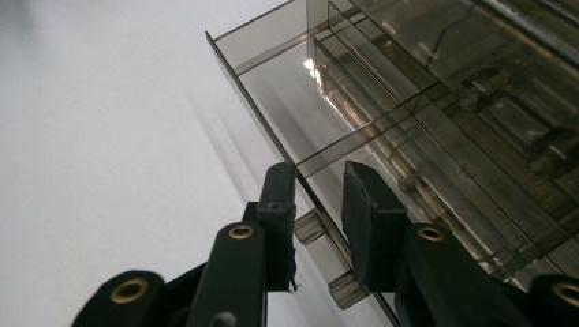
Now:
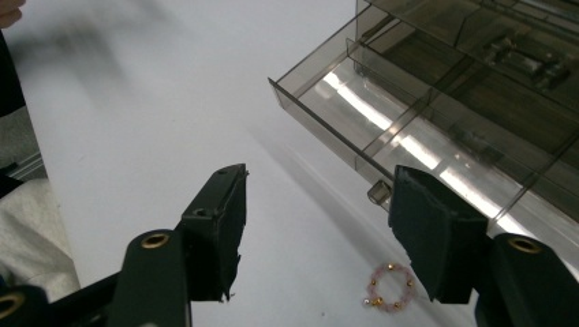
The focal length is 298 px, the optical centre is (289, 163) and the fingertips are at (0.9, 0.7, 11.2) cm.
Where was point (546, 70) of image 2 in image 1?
[551, 144]
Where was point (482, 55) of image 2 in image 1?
[459, 93]
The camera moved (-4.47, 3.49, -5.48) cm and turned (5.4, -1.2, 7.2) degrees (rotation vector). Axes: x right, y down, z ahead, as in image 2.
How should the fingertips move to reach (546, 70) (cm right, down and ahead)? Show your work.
Match in image 1: (551, 144)
Lens distortion: small
Without the rotation = (551, 144) rotated by (-5.4, 1.2, -7.2) degrees = (558, 138)
Parallax in y = 138 − 70 = 68 px
Pixels from centre = 138 − 163 = -25 px
Depth = (focal length × move down − pixels from centre × move ahead) / parallax = (298 × 3.49 − (-25) × (-5.48)) / 68 = (1040.02 − 137) / 68 = 903.02 / 68 = 13.3 cm
Right of the camera = (x − centre x) × depth / focal length = (546 − 289) × 13.3 / 298 = 11.5 cm
Down from the camera = (y − centre y) × depth / focal length = (70 − 163) × 13.3 / 298 = -4.2 cm
Offset = (right, down, depth) − fingertips = (11.5, -4.2, 13.3) − (0.9, 0.7, 11.2) = (10.6, -4.9, 2.1) cm
Between the fingers? no
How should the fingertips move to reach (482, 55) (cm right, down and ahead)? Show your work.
Match in image 1: (459, 93)
Lens distortion: small
Without the rotation = (459, 93) rotated by (-5.4, 1.2, -7.2) degrees = (455, 101)
Parallax in y = 101 − 55 = 46 px
Pixels from centre = 101 − 163 = -62 px
Depth = (focal length × move down − pixels from centre × move ahead) / parallax = (298 × 3.49 − (-62) × (-5.48)) / 46 = (1040.02 − 339.76) / 46 = 700.26 / 46 = 15.2 cm
Right of the camera ≈ 10.0 cm
Down from the camera ≈ -5.6 cm
Offset = (right, down, depth) − fingertips = (10.0, -5.6, 15.2) − (0.9, 0.7, 11.2) = (9.1, -6.3, 4.0) cm
Between the fingers? no
